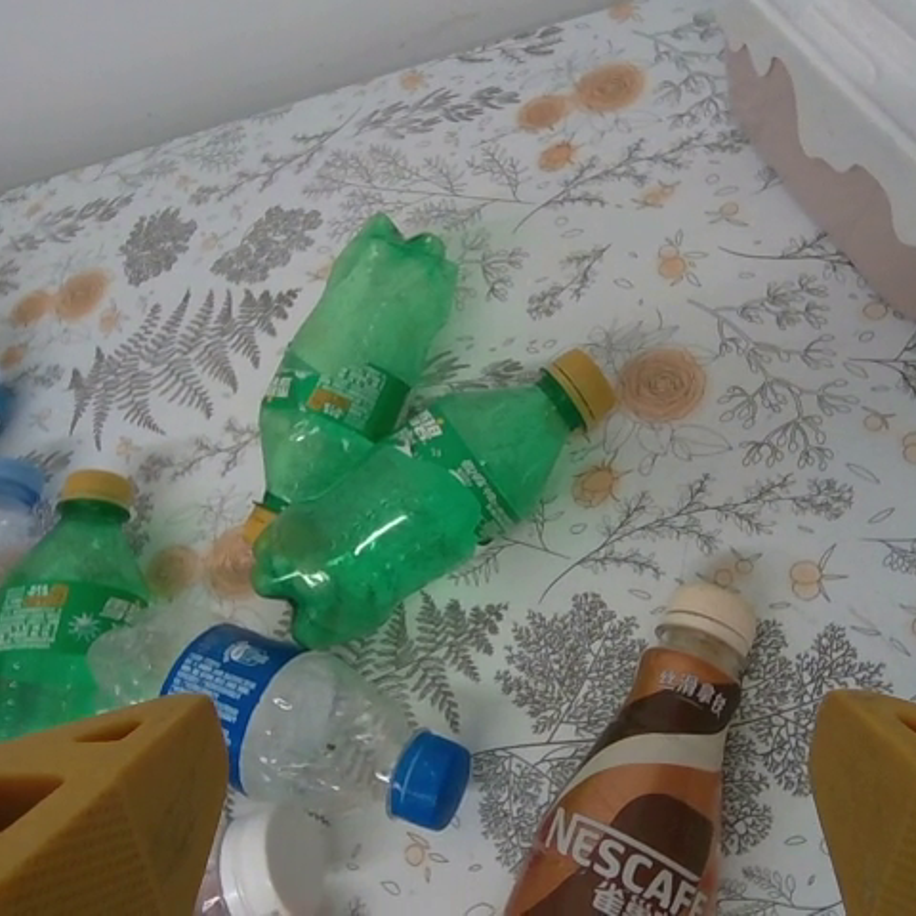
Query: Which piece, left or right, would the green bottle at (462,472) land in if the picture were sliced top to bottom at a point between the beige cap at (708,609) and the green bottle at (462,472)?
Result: left
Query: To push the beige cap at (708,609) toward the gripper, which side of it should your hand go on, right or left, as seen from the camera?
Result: right
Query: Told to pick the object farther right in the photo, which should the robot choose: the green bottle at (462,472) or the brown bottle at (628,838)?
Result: the brown bottle
